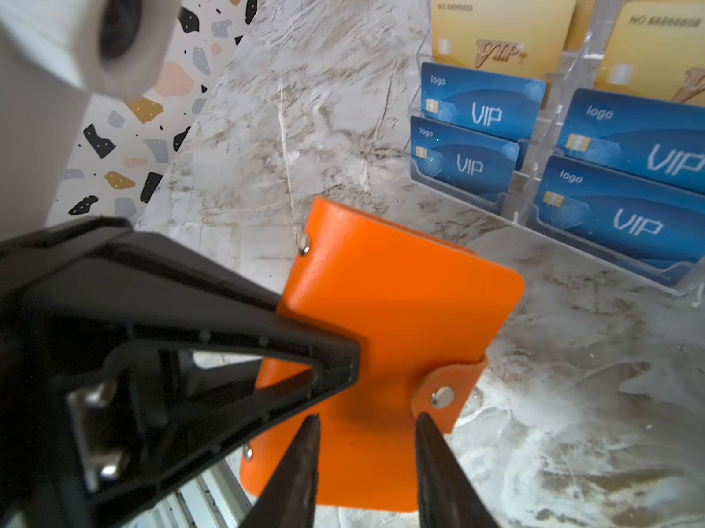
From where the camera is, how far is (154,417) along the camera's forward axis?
0.292 feet

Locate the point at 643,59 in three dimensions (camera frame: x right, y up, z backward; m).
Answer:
(0.140, 0.092, -0.133)

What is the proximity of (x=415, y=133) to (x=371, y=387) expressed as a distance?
0.19 meters

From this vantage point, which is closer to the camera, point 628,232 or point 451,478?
point 451,478

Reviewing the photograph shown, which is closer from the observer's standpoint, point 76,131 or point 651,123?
point 76,131

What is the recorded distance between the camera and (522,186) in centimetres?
19.4

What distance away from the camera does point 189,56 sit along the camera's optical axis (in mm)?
513

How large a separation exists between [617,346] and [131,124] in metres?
0.67

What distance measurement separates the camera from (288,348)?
90 mm

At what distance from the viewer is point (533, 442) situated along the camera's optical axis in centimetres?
17.8

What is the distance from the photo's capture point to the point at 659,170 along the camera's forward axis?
143 millimetres

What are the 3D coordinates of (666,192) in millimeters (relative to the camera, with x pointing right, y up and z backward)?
(158, 34, -139)

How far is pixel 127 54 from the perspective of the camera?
0.07 meters

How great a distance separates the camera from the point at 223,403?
0.10 metres

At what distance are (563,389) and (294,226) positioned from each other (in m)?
0.27

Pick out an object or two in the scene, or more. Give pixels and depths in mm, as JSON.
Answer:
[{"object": "round metal snap", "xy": [441, 397], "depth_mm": 109}]

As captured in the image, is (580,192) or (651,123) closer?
(651,123)

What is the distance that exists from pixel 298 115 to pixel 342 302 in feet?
1.11
